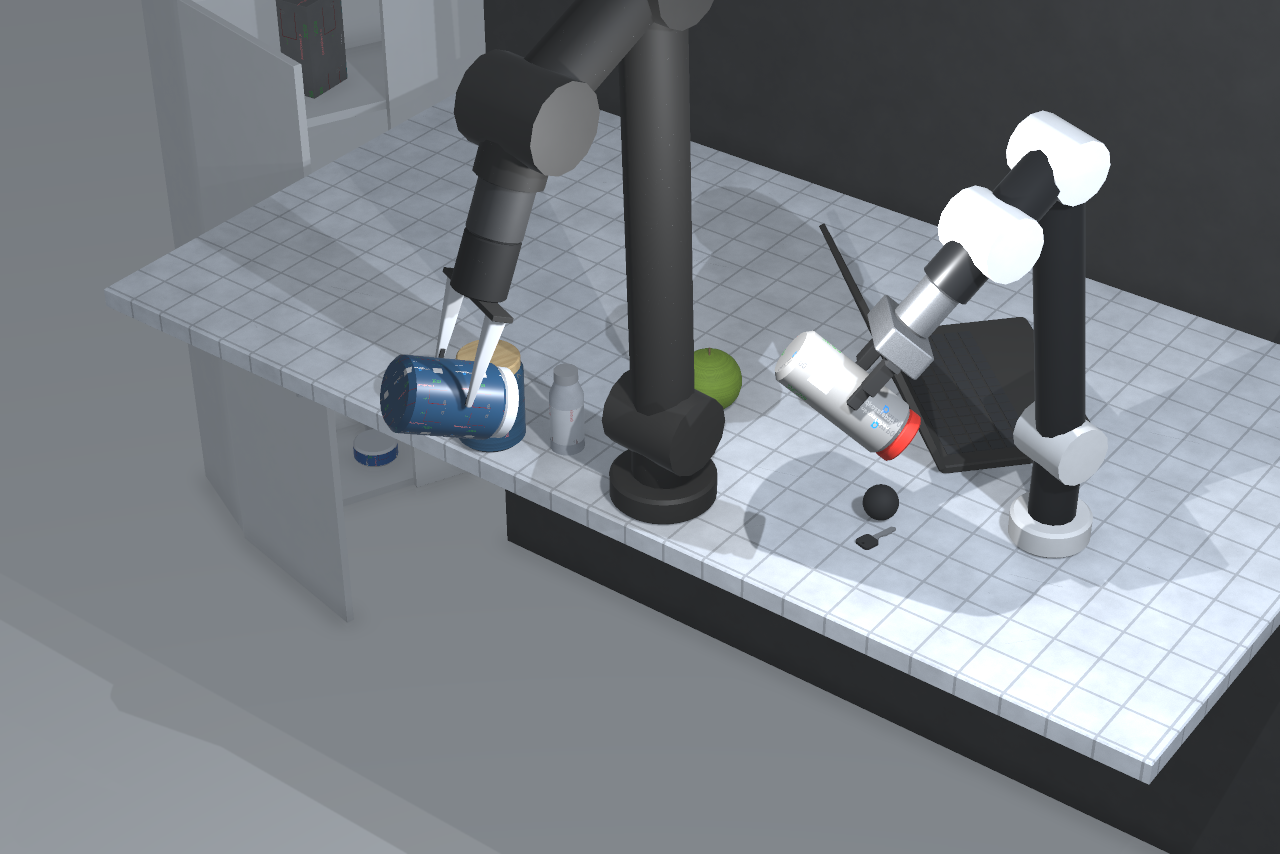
**Question:** Guess how far the ball seen at x=880, y=502 is from the lens.
Options: 2.71 m | 3.98 m | 5.85 m | 1.84 m
**Answer:** 2.71 m

**Question:** the bottle seen at x=566, y=411 vs point x=561, y=143, which is further away
Options: the bottle seen at x=566, y=411 | point x=561, y=143
**Answer:** the bottle seen at x=566, y=411

**Question:** depth from camera for the laptop seen at x=967, y=387
Options: 1.58 m | 2.94 m
**Answer:** 2.94 m

**Question:** Quick one: depth of point x=470, y=352?
Options: 4.62 m | 7.57 m | 2.82 m
**Answer:** 2.82 m

**Question:** Between the jar seen at x=832, y=392 and the bottle seen at x=566, y=411, what's the distance?
Options: 0.52 m | 0.05 m | 0.24 m | 0.11 m
**Answer:** 0.52 m

**Question:** Range to the jar seen at x=832, y=392?
Options: 2.37 m | 1.28 m
**Answer:** 2.37 m

